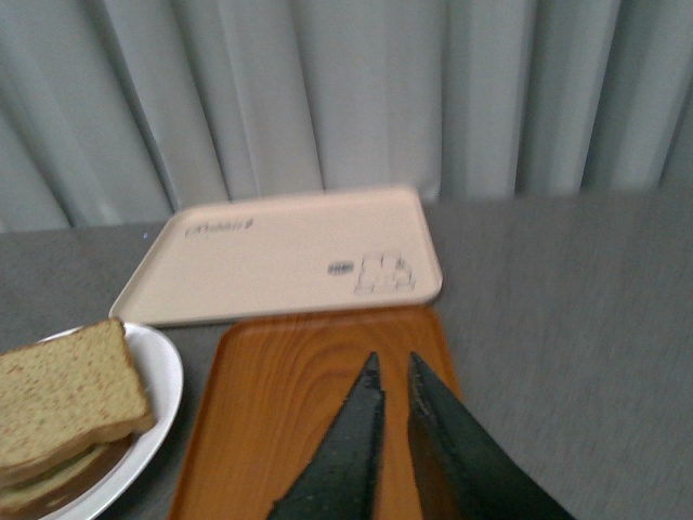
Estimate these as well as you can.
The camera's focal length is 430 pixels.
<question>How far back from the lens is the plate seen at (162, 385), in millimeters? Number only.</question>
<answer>369</answer>
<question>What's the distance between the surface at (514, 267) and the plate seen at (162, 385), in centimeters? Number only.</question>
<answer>38.5</answer>
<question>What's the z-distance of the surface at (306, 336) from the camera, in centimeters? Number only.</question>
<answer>43.1</answer>
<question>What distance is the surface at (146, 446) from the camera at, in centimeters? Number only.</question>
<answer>32.1</answer>
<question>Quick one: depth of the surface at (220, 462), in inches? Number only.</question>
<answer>13.1</answer>
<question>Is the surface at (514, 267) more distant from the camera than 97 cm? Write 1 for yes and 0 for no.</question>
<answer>0</answer>
